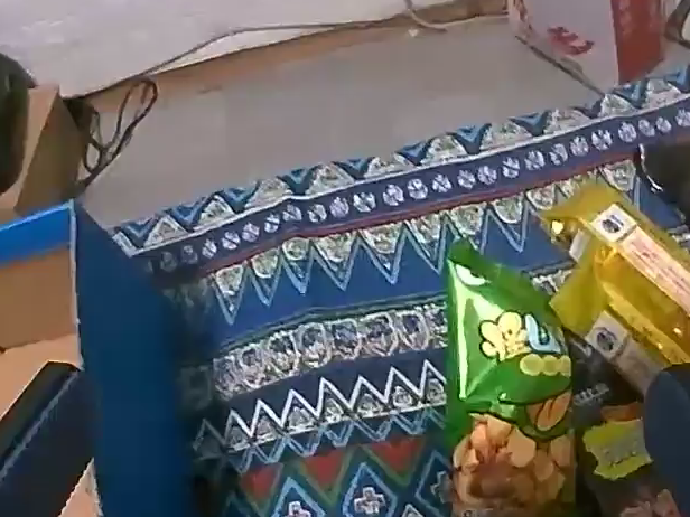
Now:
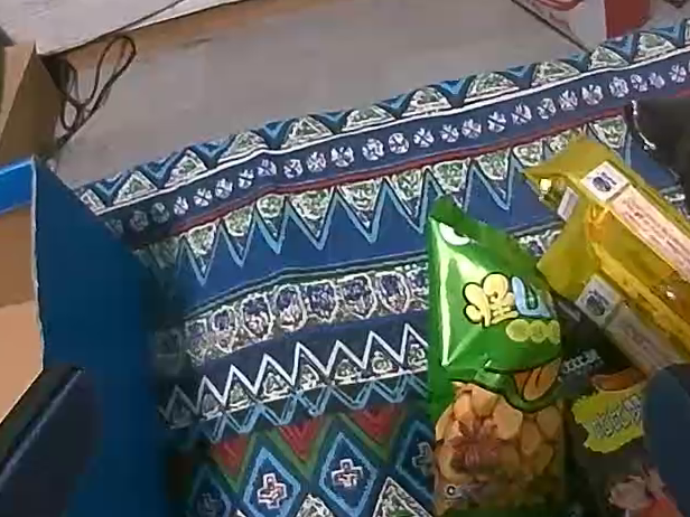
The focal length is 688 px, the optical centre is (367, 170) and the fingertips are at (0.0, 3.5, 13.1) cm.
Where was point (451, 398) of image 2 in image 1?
[468, 428]
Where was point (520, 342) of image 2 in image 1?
[533, 376]
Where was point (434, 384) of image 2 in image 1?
[451, 416]
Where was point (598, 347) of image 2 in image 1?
[608, 380]
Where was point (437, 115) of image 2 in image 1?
[454, 162]
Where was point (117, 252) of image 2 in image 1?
[148, 291]
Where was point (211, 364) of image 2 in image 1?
[238, 398]
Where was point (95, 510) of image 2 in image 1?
out of view
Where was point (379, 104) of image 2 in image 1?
[398, 151]
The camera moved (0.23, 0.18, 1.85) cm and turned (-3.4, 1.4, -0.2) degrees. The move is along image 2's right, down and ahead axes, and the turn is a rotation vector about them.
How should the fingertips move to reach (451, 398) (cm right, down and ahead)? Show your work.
Match in image 1: (468, 428)
Lens distortion: too large to triangulate
Depth ≈ 26.2 cm
Right of the camera ≈ 3.4 cm
Down from the camera ≈ 9.1 cm
From the fingertips = (right, down, depth) - fingertips = (3.4, 9.1, 26.2) - (0.0, 3.5, 13.1) = (3.4, 5.6, 13.1) cm
Would closing now pinch that exact spot? no
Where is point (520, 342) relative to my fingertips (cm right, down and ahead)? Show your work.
Match in image 1: (533, 376)
Lens distortion: too large to triangulate
Depth ≈ 25.7 cm
Right of the camera ≈ 6.0 cm
Down from the camera ≈ 6.7 cm
From the fingertips = (right, down, depth) - fingertips = (6.0, 6.7, 25.7) - (0.0, 3.5, 13.1) = (6.0, 3.2, 12.6) cm
Would closing now pinch that exact spot? no
